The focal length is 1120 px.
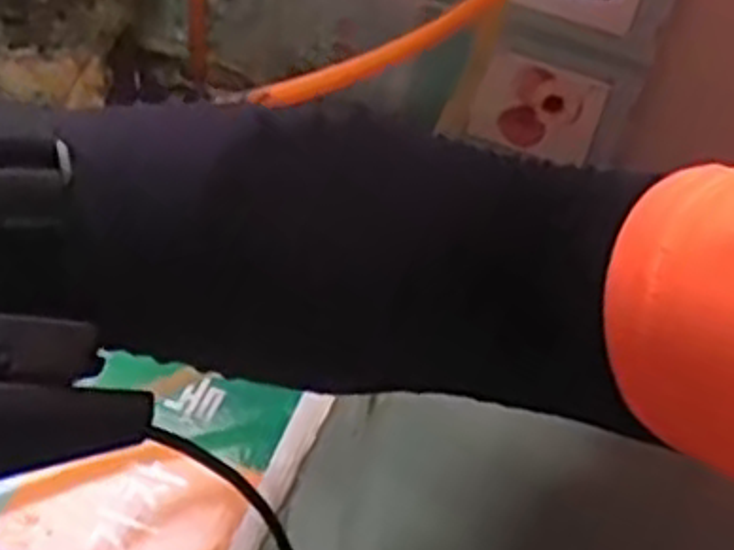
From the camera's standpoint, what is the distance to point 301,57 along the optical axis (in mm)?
617

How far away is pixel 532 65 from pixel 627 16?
5.5cm

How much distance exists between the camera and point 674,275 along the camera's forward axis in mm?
298

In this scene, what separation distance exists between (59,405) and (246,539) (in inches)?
4.99

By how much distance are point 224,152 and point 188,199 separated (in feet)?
0.06

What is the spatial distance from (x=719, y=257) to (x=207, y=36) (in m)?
0.40

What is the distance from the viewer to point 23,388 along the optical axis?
297 millimetres

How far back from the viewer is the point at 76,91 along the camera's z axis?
53.6cm

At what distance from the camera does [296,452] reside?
1.519 ft

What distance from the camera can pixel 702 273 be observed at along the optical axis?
292mm

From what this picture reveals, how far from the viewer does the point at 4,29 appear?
1.643 feet

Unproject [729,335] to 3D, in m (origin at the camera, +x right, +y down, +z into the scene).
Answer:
(0.090, 0.015, 0.283)

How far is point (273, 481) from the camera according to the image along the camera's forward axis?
1.512 feet

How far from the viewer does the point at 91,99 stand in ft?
1.77

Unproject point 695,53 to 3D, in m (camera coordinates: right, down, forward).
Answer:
(0.157, -0.106, 0.539)

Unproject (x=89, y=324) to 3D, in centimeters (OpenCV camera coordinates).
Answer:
(-7.6, 1.3, 30.7)

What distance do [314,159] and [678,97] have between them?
0.28 m
